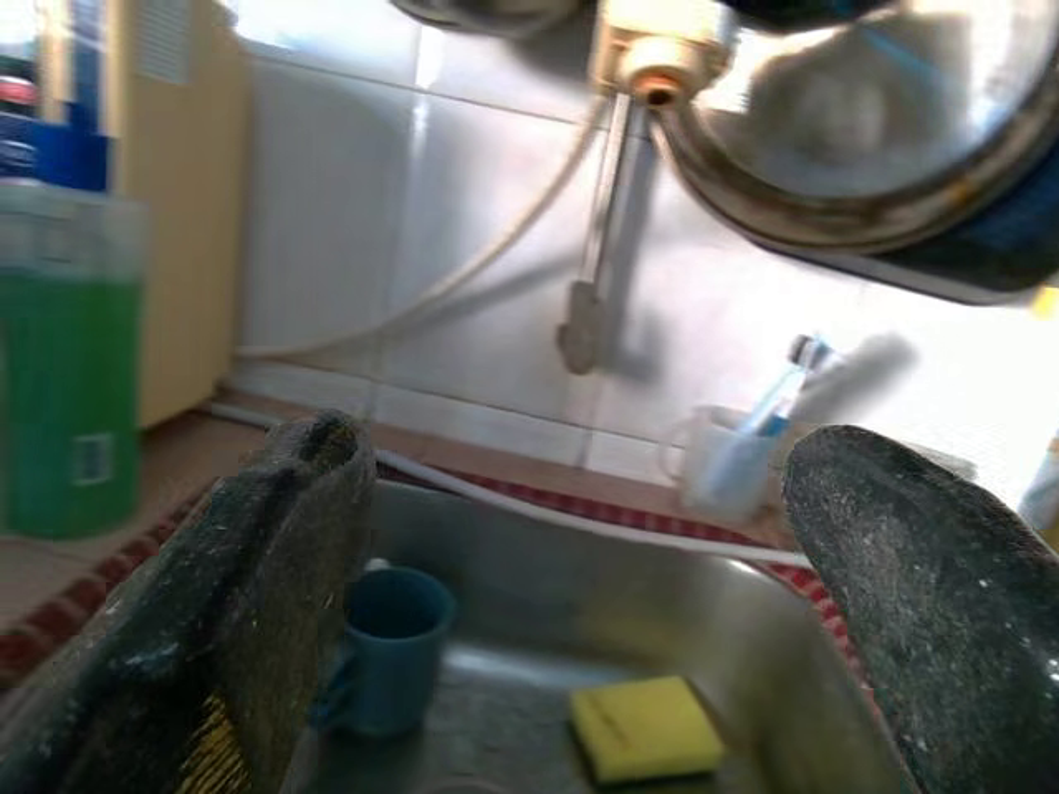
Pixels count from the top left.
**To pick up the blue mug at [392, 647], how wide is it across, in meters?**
approximately 0.059 m

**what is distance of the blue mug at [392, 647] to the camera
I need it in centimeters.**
approximately 42.0 cm

